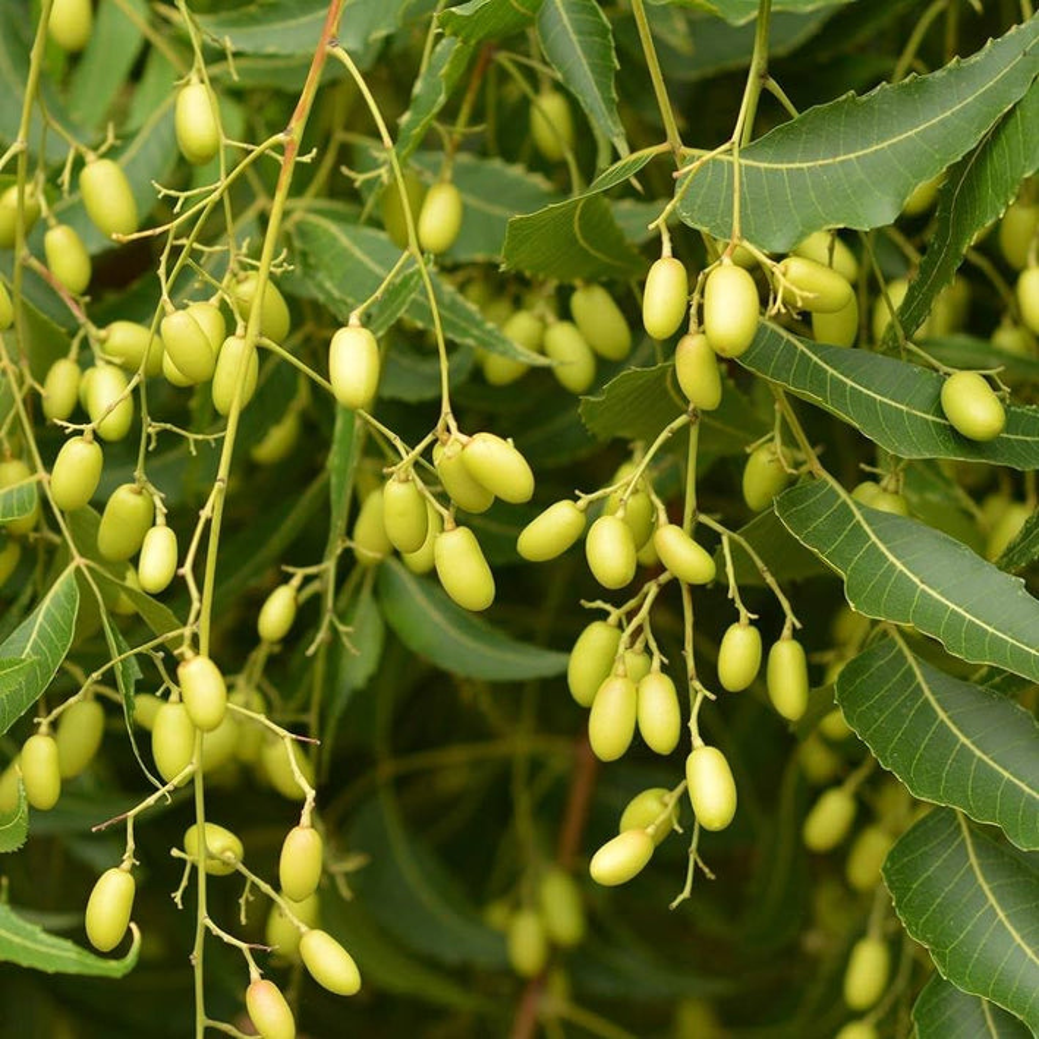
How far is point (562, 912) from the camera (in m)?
1.191
